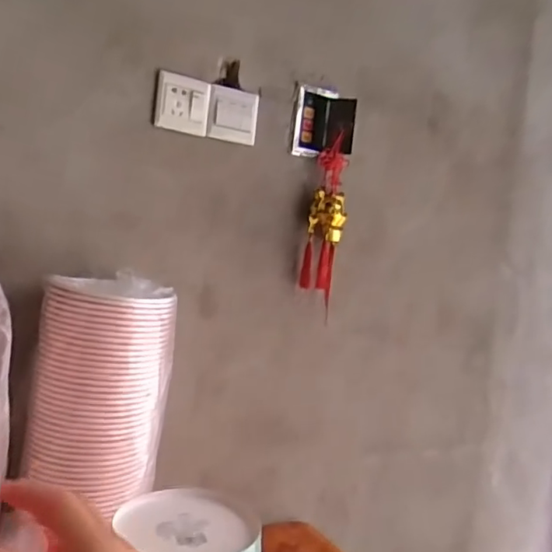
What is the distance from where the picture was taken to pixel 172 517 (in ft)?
1.654

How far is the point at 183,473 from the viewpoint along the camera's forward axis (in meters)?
0.932

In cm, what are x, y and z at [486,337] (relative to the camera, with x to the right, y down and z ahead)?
(48.3, 14.0, 126.3)

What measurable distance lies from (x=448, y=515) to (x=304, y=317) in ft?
2.170

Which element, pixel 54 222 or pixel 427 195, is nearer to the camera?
pixel 54 222

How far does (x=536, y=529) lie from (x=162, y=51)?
55.83 inches

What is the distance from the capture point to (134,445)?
2.319ft

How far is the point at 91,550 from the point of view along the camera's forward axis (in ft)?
0.980

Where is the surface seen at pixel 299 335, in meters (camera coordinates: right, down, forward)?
(0.043, 0.108, 0.998)

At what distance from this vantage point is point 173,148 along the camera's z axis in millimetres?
861

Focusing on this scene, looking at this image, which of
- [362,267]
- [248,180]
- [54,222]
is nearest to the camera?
[54,222]

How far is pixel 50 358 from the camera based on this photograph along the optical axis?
67.4 centimetres

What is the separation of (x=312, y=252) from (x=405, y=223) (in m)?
0.219

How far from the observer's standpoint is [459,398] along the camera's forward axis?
123.2cm

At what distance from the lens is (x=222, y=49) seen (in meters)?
0.897

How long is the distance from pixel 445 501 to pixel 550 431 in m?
0.354

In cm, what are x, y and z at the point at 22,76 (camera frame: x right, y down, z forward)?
(-34.7, -27.3, 75.3)

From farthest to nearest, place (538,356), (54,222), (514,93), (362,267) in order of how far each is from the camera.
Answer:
(538,356) → (514,93) → (362,267) → (54,222)

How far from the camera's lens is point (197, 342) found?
36.32 inches

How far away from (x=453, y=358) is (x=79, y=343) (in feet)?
2.727

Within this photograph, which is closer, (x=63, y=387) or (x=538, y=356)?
(x=63, y=387)

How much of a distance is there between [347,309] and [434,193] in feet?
0.964

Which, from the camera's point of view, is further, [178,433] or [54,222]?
[178,433]
